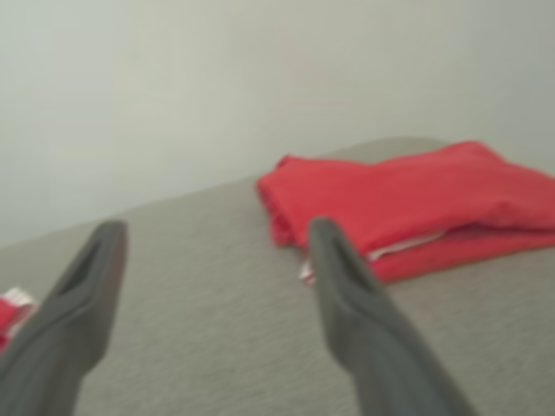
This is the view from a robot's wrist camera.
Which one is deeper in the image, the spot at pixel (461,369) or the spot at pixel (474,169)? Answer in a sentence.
That's the spot at pixel (474,169).
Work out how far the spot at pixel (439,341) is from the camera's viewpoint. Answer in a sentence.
The spot at pixel (439,341) sits about 25 centimeters away.
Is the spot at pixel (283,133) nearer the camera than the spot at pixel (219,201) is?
no
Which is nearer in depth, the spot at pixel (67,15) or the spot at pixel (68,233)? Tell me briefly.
The spot at pixel (68,233).
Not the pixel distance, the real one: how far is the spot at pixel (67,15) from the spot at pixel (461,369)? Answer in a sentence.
They're about 54 centimeters apart.
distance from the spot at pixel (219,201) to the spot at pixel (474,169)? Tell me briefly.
About 22 centimeters.
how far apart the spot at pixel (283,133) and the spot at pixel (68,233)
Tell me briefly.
About 32 centimeters.
